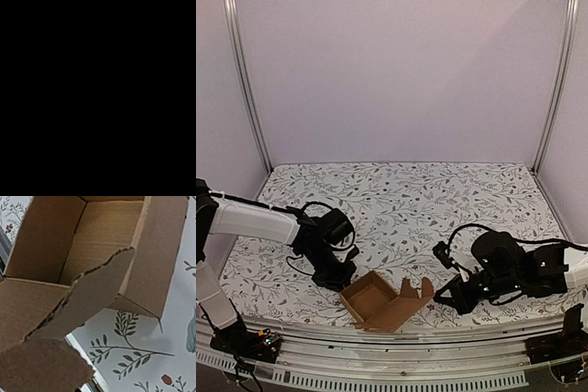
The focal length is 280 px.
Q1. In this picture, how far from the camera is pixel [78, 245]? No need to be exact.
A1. 25 cm

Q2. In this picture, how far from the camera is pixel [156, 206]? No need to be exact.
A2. 17 cm

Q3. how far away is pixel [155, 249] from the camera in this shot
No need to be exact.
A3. 17 cm

